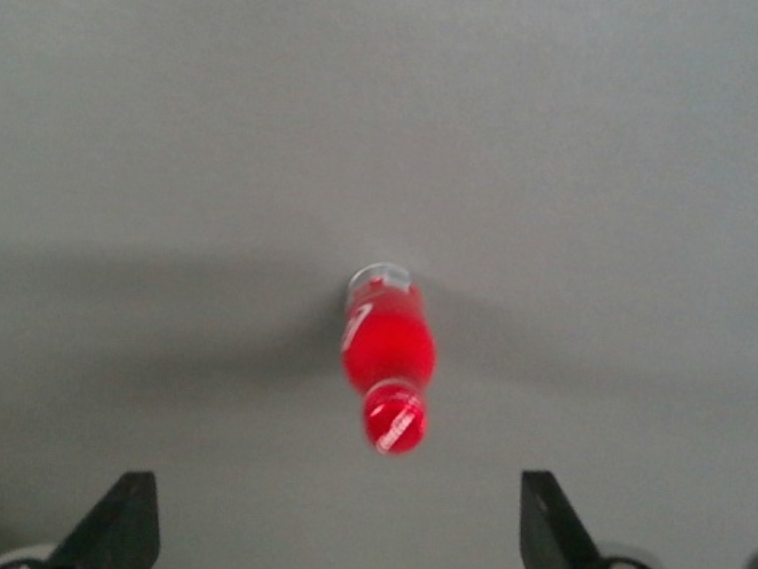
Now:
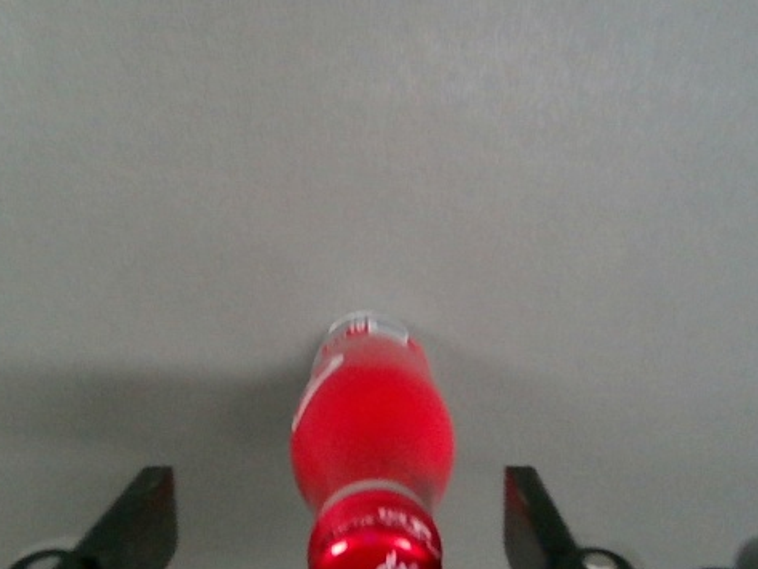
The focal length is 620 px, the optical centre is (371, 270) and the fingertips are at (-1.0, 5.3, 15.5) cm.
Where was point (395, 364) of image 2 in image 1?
[398, 308]
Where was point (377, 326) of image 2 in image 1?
[389, 277]
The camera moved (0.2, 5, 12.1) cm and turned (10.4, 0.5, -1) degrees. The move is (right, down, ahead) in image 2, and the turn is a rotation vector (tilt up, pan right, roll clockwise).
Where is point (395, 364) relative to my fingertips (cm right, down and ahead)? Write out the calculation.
Same point in image 1: (398, 308)
Lens distortion: small
Corrected for the turn = (398, 308) rotated by (-10.4, -0.5, 1) degrees = (392, 424)
Parallax in y = 424 − 364 = 60 px
Pixels from centre = 424 − 270 = 154 px
Depth = (focal length × move down − pixels from centre × move ahead) / parallax = (620 × 5 − 154 × 12.1) / 60 = (3100 − 1863.4) / 60 = 1236.6 / 60 = 20.6 cm
Right of the camera = (x − centre x) × depth / focal length = (395 − 371) × 20.6 / 620 = 0.8 cm
Down from the camera = (y − centre y) × depth / focal length = (364 − 270) × 20.6 / 620 = 3.1 cm
From the fingertips = (right, down, depth) − fingertips = (0.8, 3.1, 20.6) − (-1.0, 5.3, 15.5) = (1.8, -2.2, 5.1) cm
Between the fingers? no
